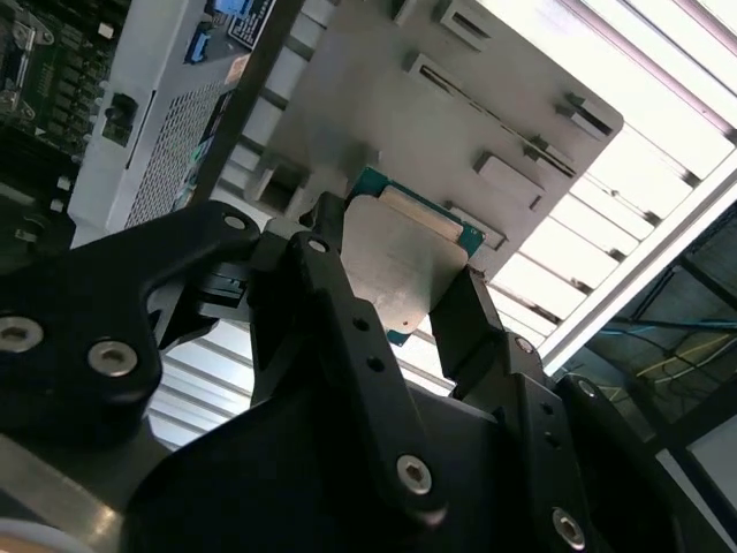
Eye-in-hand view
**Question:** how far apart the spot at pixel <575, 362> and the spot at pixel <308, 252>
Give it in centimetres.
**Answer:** Roughly 151.1 cm

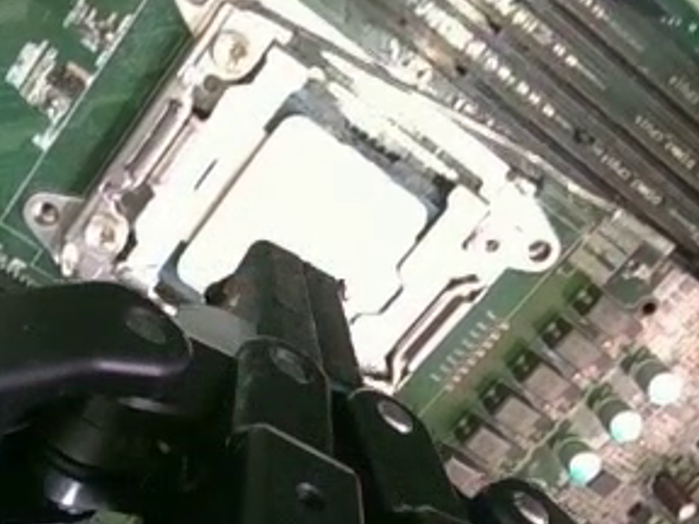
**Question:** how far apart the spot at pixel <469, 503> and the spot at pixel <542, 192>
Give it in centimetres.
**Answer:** Roughly 11.6 cm

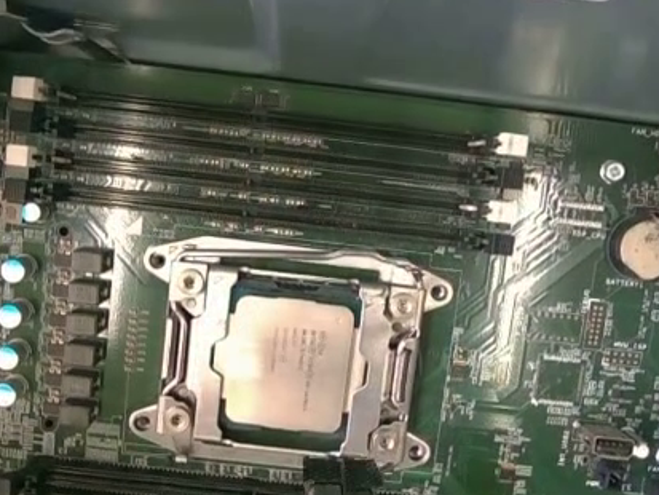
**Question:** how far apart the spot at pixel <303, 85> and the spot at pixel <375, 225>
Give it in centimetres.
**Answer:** Roughly 5.1 cm

